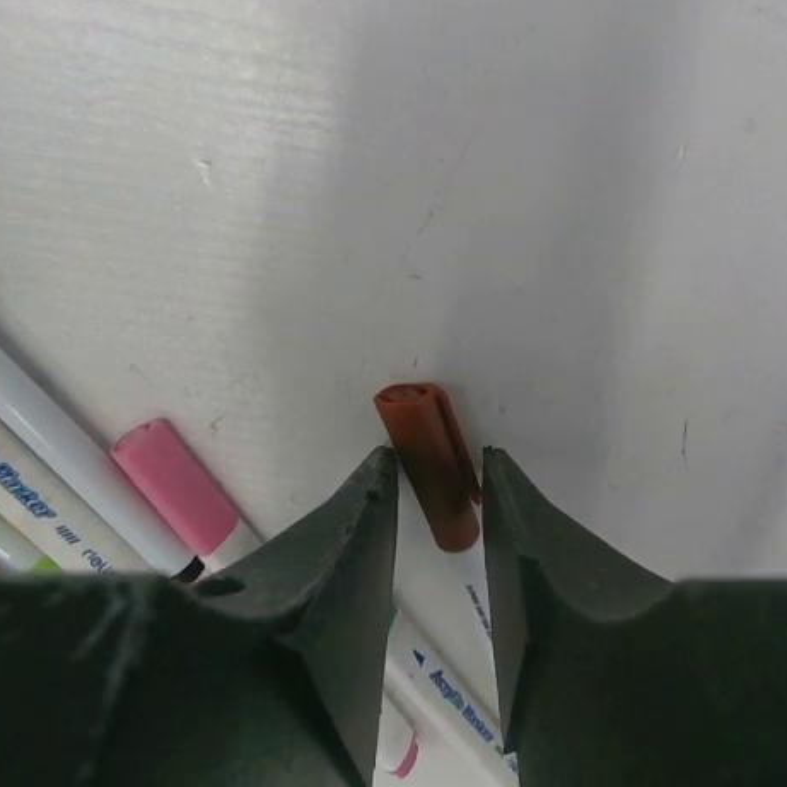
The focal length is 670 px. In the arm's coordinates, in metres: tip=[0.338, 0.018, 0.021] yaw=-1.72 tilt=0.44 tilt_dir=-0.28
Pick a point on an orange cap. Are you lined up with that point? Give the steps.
Orange cap: pixel (415, 410)
Going straight down, the gripper lands at: (440, 460)
Gap right in the picture: about -0.005 m
Gap up in the picture: about 0.016 m
Picture right, in the arm's axes = (cos(yaw), sin(yaw)) = (cos(-1.72), sin(-1.72)) = (-0.149, -0.989)
Picture up, in the arm's axes = (-sin(yaw), cos(yaw)) = (0.989, -0.149)
Move = gap right * picture right + gap up * picture up = -0.005 * (-0.149, -0.989) + 0.016 * (0.989, -0.149) = (0.017, 0.003) m
Goal = tip + move = (0.338, 0.018) + (0.017, 0.003) = (0.355, 0.021) m
Distance to move = sqrt(0.017^2 + 0.003^2) = 0.017 m
Lined up (within 0.02 m)? 0.017 < 0.02, so yes
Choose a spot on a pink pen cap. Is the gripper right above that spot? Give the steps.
Pink pen cap: pixel (154, 454)
Going straight down, the gripper lands at: (440, 460)
Gap right in the picture: about -0.060 m
Gap up in the picture: about 0.005 m
Picture right, in the arm's axes = (cos(yaw), sin(yaw)) = (cos(-1.72), sin(-1.72)) = (-0.149, -0.989)
Picture up, in the arm's axes = (-sin(yaw), cos(yaw)) = (0.989, -0.149)
Move = gap right * picture right + gap up * picture up = -0.060 * (-0.149, -0.989) + 0.005 * (0.989, -0.149) = (0.014, 0.059) m
Goal = tip + move = (0.338, 0.018) + (0.014, 0.059) = (0.352, 0.077) m
Distance to move = sqrt(0.014^2 + 0.059^2) = 0.061 m
Lined up (within 0.02 m)? 0.061 >= 0.02, so no
